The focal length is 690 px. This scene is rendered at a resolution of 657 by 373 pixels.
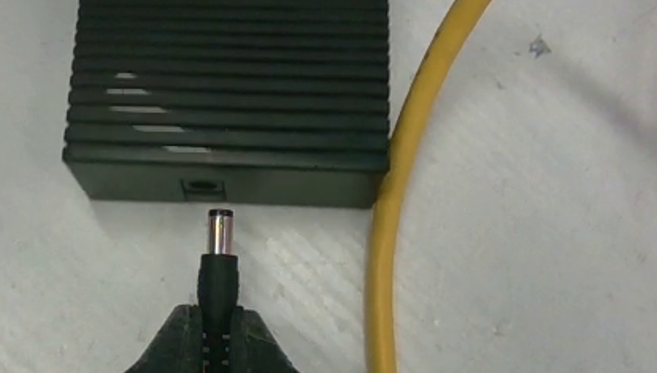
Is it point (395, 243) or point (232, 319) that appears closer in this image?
point (232, 319)

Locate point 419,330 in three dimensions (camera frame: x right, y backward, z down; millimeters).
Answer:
(20, -157, 33)

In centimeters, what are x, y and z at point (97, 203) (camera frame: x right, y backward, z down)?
(-5.4, -15.7, 0.4)

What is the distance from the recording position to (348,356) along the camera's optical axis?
15.4 centimetres

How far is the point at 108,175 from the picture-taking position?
13.9cm

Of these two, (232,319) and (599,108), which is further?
(599,108)

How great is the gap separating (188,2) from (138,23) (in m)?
0.011

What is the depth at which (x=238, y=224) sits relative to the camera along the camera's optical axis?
15.9 centimetres

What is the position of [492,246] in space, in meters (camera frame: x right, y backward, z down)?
(0.037, -0.164, 0.014)

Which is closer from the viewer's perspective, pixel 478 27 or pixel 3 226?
pixel 3 226

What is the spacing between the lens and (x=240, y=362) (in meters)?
0.110

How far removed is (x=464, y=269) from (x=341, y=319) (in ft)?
0.100

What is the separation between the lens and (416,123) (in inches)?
6.34

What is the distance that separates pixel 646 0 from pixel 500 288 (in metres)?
0.082

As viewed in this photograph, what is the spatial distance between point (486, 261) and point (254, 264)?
0.053m

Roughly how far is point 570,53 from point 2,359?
0.153 meters

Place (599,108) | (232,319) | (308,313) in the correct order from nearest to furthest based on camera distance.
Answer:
(232,319)
(308,313)
(599,108)

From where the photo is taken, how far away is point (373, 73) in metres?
0.141

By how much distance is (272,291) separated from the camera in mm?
156

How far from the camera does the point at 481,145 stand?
171 millimetres

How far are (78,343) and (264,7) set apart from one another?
8.4 centimetres

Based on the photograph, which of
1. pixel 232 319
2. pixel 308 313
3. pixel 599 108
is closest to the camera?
pixel 232 319

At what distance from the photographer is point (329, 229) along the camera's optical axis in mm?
161
